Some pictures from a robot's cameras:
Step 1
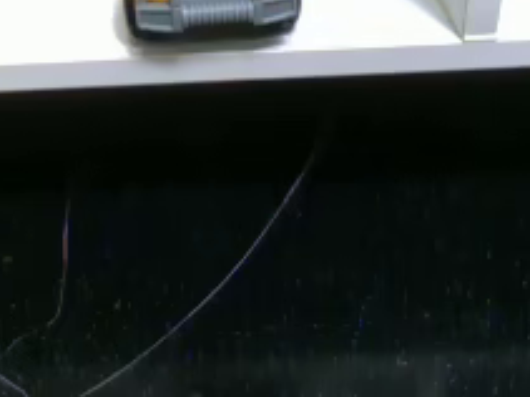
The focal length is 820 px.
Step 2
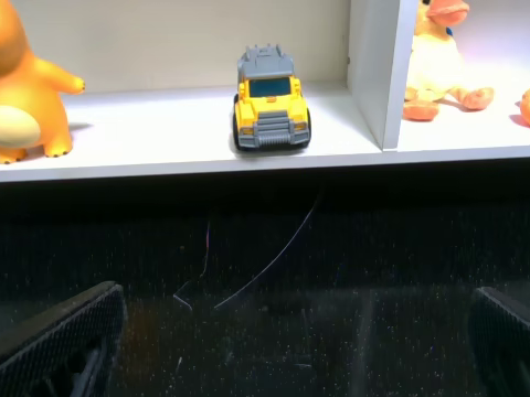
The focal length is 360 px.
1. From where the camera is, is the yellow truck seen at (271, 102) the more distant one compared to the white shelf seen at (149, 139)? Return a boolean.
false
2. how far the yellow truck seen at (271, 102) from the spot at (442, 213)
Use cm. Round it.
around 22 centimetres
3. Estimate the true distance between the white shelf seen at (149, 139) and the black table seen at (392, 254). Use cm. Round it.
around 25 centimetres
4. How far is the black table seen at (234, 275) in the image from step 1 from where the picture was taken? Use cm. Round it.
around 34 centimetres
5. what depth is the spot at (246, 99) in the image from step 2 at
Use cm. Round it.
around 28 centimetres
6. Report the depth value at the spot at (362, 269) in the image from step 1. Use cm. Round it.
around 34 centimetres
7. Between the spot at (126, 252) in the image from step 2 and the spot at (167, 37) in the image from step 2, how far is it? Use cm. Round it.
around 25 centimetres
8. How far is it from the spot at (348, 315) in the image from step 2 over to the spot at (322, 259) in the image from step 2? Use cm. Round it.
around 7 centimetres
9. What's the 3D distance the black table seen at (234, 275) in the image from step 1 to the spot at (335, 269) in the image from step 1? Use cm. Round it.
around 4 centimetres
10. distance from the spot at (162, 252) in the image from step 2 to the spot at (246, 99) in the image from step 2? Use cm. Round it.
around 17 centimetres
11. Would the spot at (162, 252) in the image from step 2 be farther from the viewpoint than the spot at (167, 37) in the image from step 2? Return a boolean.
false
